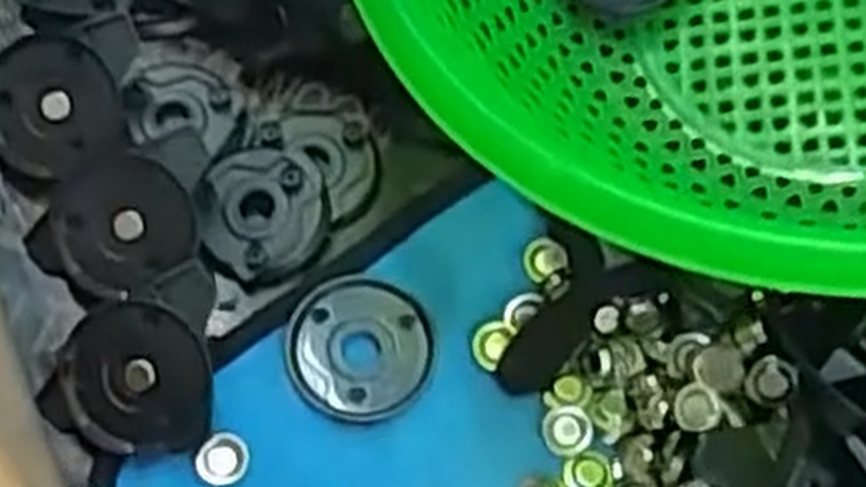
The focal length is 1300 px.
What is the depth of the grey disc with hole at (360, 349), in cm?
37.9
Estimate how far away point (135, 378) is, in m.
0.355
